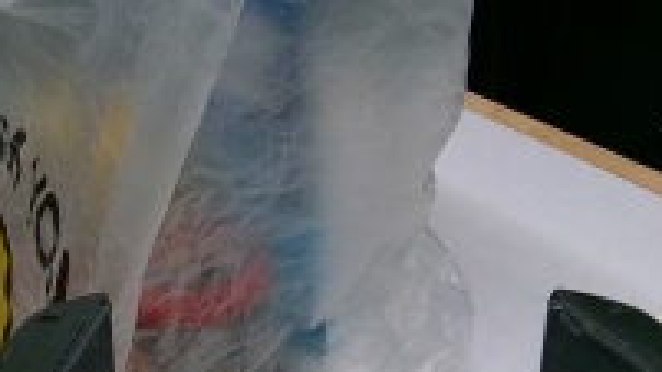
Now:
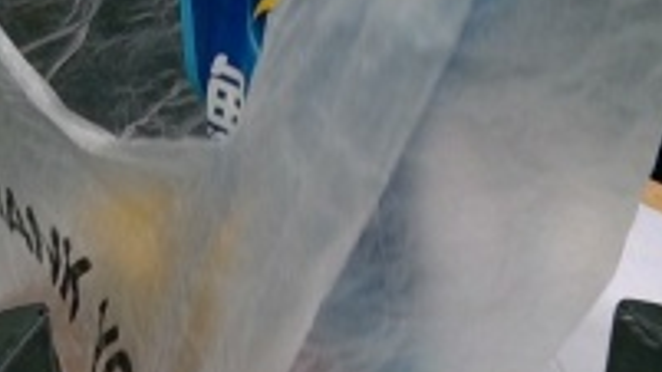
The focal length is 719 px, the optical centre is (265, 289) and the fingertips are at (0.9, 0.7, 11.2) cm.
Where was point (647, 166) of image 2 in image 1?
[467, 10]
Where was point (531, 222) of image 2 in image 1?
[383, 60]
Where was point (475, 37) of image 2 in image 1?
out of view
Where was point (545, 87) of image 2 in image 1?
out of view
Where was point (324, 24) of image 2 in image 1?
out of view
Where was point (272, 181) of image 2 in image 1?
out of view
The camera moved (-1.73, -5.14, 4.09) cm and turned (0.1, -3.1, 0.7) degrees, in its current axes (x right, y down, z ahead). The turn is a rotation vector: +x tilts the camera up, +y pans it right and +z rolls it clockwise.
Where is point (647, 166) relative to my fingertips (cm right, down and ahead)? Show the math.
In image 1: (467, 10)
Lens distortion: small
Corrected for the turn = (467, 10) rotated by (-0.1, 3.1, -0.7) degrees = (506, 4)
Shift in y = 4 - 166 = -162 px
Pixels from centre = 4 - 289 = -285 px
Depth = (focal length · move down - pixels from centre · move ahead) / shift = (719 · (-5.14) - (-285) · 4.09) / (-162) = (-3695.66 - (-1165.65)) / (-162) = -2530.01 / (-162) = 15.6 cm
Right of the camera = (x - centre x) · depth / focal length = (647 - 265) · 15.6 / 719 = 8.3 cm
Down from the camera = (y - centre y) · depth / focal length = (166 - 289) · 15.6 / 719 = -2.7 cm
From the fingertips = (right, down, depth) - fingertips = (8.3, -2.7, 15.6) - (0.9, 0.7, 11.2) = (7.4, -3.4, 4.4) cm
Between the fingers? no
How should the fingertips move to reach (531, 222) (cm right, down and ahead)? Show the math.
In image 1: (383, 60)
Lens distortion: small
Corrected for the turn = (383, 60) rotated by (-0.1, 3.1, -0.7) degrees = (420, 57)
Shift in y = 57 - 222 = -165 px
Pixels from centre = 57 - 289 = -232 px
Depth = (focal length · move down - pixels from centre · move ahead) / shift = (719 · (-5.14) - (-232) · 4.09) / (-165) = (-3695.66 - (-948.88)) / (-165) = -2746.78 / (-165) = 16.6 cm
Right of the camera = (x - centre x) · depth / focal length = (531 - 265) · 16.6 / 719 = 6.1 cm
Down from the camera = (y - centre y) · depth / focal length = (222 - 289) · 16.6 / 719 = -1.5 cm
From the fingertips = (right, down, depth) - fingertips = (6.1, -1.5, 16.6) - (0.9, 0.7, 11.2) = (5.2, -2.2, 5.4) cm
Between the fingers? no
